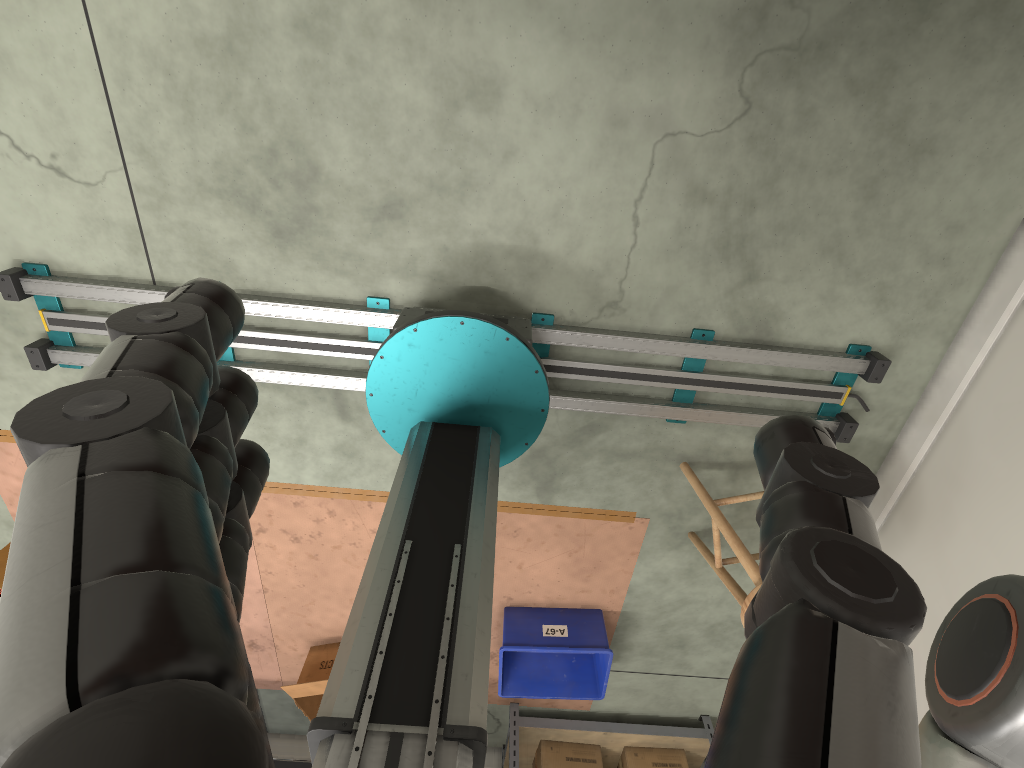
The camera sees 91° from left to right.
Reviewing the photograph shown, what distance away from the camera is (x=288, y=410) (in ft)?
4.925

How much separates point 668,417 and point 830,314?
1.633 feet

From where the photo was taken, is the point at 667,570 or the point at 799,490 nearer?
the point at 799,490

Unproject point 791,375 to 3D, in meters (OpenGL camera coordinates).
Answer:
(0.792, 0.024, -1.429)

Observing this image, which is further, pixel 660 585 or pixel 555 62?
pixel 660 585

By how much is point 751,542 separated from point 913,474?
524 millimetres

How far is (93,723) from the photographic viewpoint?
36mm

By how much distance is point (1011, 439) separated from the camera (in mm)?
1209

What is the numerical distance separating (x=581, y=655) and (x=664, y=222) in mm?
1700

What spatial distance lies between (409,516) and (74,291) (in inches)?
43.27

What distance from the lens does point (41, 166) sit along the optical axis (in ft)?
3.869

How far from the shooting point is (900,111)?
1.108 m

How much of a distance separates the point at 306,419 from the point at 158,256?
0.565m

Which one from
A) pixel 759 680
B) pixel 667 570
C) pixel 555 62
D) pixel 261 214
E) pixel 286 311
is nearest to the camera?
pixel 759 680

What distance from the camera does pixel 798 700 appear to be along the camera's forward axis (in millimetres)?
64

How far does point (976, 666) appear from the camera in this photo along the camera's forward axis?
271 millimetres

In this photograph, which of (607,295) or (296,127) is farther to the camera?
(607,295)

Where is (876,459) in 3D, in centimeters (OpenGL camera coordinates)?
(113.4, -23.5, -156.9)

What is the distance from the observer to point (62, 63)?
3.541ft

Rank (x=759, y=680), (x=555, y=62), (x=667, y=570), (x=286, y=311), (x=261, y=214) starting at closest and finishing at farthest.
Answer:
(x=759, y=680) → (x=555, y=62) → (x=261, y=214) → (x=286, y=311) → (x=667, y=570)

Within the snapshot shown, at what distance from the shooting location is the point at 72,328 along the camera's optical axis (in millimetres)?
1350

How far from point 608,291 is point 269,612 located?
1.753m

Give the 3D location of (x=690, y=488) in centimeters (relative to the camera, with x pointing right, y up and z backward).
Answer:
(57.8, -33.8, -163.2)
